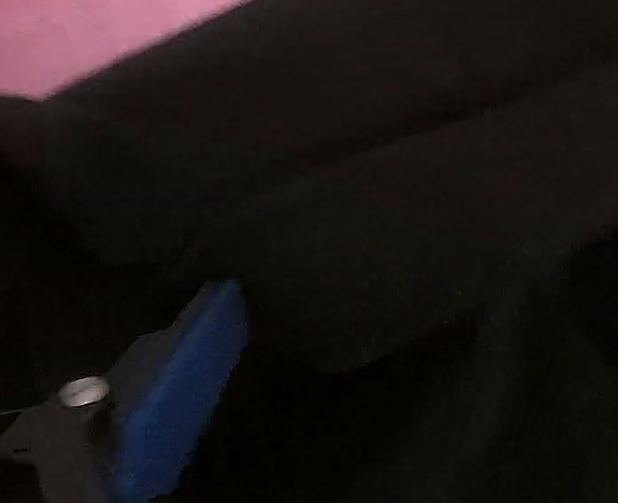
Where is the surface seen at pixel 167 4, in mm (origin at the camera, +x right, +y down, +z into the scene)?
(-71, -110, 237)

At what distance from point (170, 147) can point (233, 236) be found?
0.028 metres

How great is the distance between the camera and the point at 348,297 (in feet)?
0.318

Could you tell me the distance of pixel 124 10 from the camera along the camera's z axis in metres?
0.238

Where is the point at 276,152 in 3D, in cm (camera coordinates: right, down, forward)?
(-0.7, -2.0, 11.3)

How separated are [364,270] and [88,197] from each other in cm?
7.6

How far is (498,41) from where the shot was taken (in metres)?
0.095

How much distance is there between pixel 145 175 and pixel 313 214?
4.7 centimetres

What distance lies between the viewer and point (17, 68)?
23.6cm

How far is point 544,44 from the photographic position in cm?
9.2

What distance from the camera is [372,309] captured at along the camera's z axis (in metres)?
0.095

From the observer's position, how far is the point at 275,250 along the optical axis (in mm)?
103

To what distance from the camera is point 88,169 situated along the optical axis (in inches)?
5.05

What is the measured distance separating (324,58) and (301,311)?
5.1 cm

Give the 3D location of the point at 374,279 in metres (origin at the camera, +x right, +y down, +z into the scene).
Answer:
(0.011, 0.005, 0.094)

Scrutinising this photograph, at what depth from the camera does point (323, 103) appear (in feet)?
0.358
